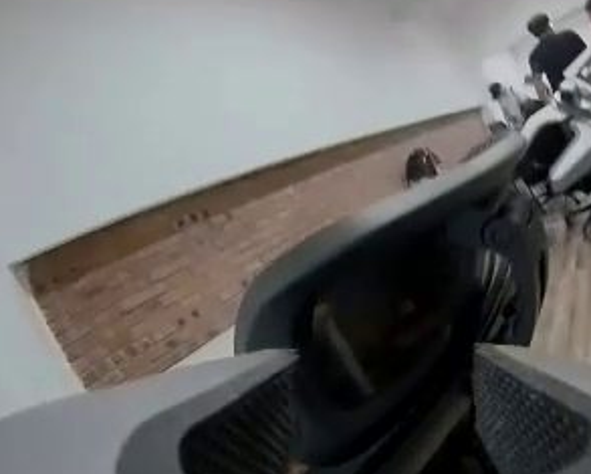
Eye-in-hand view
Between the spot at (115,315) and the spot at (319,105), the greater distance from the camera belongs to the spot at (319,105).
The estimated depth of the spot at (422,142) from the camera is 10.0 ft.
From the lens, the spot at (176,226) is about 5.4 ft away.
The estimated distance from the spot at (422,142) to the spot at (115,315) is 10.2 ft.
